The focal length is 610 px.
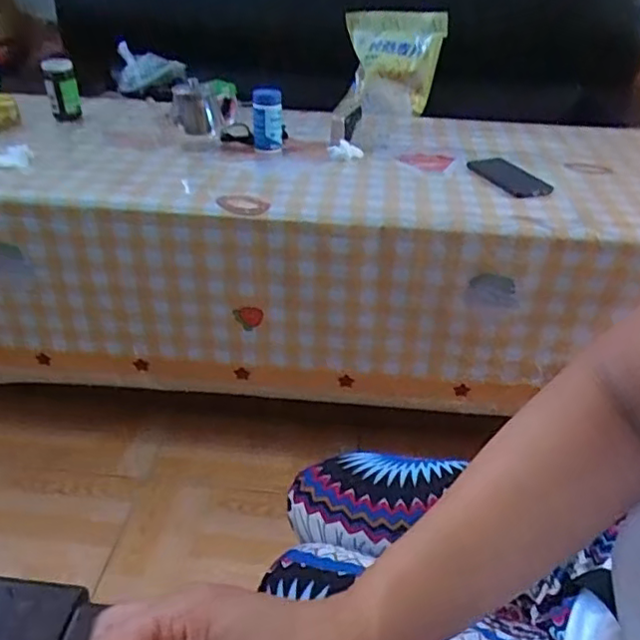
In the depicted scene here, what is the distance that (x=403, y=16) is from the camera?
158.8 cm

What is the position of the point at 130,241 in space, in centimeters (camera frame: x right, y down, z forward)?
(-29.9, -12.3, 95.3)

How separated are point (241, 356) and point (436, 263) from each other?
14.68 inches

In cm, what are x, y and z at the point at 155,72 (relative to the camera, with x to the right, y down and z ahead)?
(-40.6, -60.9, 149.1)

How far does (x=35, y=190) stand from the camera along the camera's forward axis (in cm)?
94.7

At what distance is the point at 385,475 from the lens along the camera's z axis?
592mm

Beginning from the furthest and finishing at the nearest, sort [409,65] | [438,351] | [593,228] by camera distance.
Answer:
1. [409,65]
2. [438,351]
3. [593,228]

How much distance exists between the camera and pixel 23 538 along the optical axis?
102.9 cm

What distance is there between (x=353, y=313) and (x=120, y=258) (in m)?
0.386

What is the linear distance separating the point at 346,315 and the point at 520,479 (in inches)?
26.63

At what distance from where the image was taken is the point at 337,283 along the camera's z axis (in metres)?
0.976

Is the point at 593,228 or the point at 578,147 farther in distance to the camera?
the point at 578,147

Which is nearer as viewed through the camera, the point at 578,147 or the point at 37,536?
the point at 37,536

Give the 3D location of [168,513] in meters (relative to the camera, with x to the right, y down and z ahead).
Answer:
(-0.264, 0.338, 1.058)

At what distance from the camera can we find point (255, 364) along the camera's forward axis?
3.510 feet

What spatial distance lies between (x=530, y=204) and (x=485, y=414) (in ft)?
1.202

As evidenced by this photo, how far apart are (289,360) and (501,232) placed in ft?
1.361

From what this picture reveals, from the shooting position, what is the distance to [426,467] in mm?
589

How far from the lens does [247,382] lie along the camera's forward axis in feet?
3.596

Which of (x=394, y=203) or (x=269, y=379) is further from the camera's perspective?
(x=269, y=379)

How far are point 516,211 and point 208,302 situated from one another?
51.1 centimetres

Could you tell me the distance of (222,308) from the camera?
1005 millimetres

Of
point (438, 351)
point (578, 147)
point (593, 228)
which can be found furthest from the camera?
point (578, 147)
